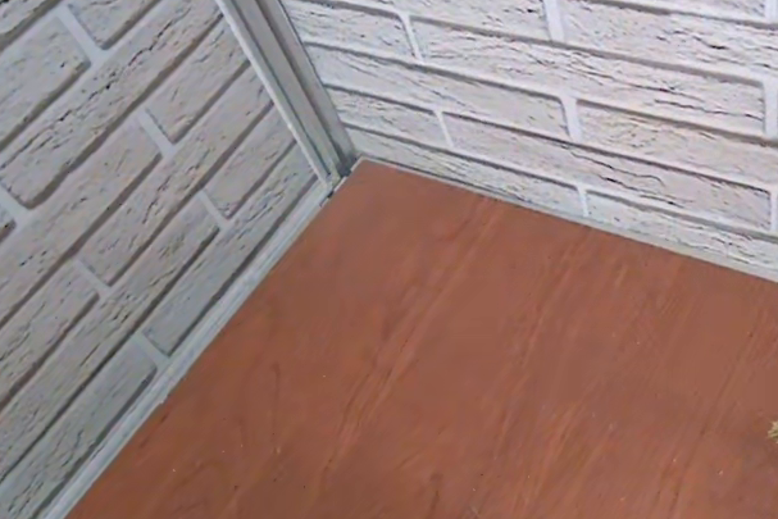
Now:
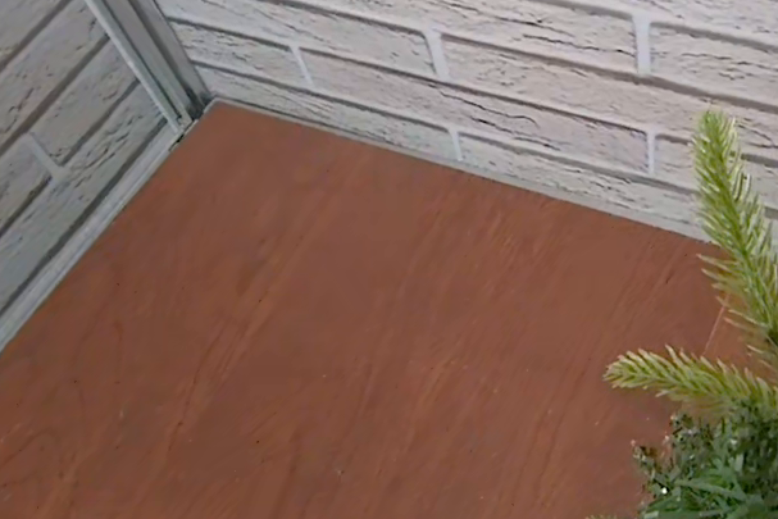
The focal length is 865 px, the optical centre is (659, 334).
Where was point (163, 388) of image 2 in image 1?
[316, 426]
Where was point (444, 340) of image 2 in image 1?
[573, 387]
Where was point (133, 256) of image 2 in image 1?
[290, 303]
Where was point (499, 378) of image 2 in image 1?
[625, 425]
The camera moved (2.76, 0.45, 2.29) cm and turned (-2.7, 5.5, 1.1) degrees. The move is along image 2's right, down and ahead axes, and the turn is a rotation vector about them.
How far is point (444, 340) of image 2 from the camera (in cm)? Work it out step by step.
In image 1: (573, 387)
Lens distortion: small
Corrected for the turn = (573, 387) rotated by (2.7, -5.5, -1.1) degrees = (489, 349)
Parallax in x = 489 - 444 = 45 px
Pixels from centre = 489 - 659 = -170 px
Depth = (focal length * move right - pixels from centre * move ahead) / parallax = (865 * 2.76 - (-170) * 2.29) / 45 = (2387.4 - (-389.3)) / 45 = 2776.7 / 45 = 61.7 cm
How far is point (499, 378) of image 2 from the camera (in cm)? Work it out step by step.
In image 1: (625, 425)
Lens distortion: small
Corrected for the turn = (625, 425) rotated by (2.7, -5.5, -1.1) degrees = (543, 386)
Parallax in x = 543 - 499 = 44 px
Pixels from centre = 543 - 659 = -116 px
Depth = (focal length * move right - pixels from centre * move ahead) / parallax = (865 * 2.76 - (-116) * 2.29) / 44 = (2387.4 - (-265.64)) / 44 = 2653.04 / 44 = 60.3 cm
